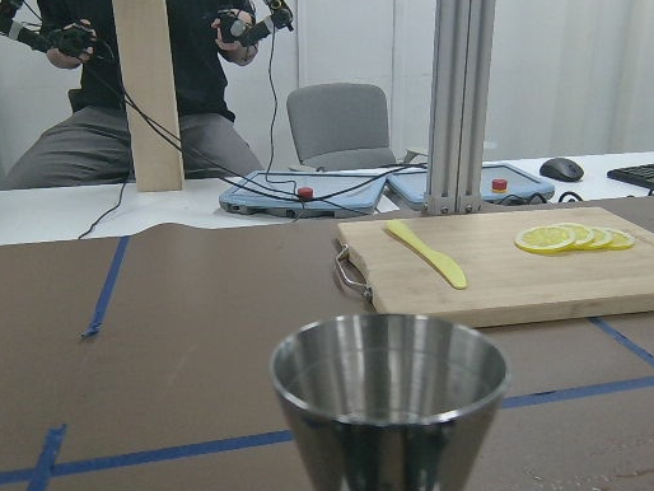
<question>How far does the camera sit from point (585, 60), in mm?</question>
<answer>Approximately 2666 millimetres</answer>
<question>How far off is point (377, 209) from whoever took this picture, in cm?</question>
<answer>Approximately 112.7 centimetres</answer>
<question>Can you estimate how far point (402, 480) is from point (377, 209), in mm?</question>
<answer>Approximately 1028 millimetres</answer>
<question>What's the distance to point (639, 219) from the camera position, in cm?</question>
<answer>Approximately 72.1 centimetres</answer>
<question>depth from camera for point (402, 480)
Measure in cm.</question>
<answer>Approximately 10.8 centimetres</answer>
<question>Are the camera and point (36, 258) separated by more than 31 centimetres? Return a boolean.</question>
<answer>True</answer>
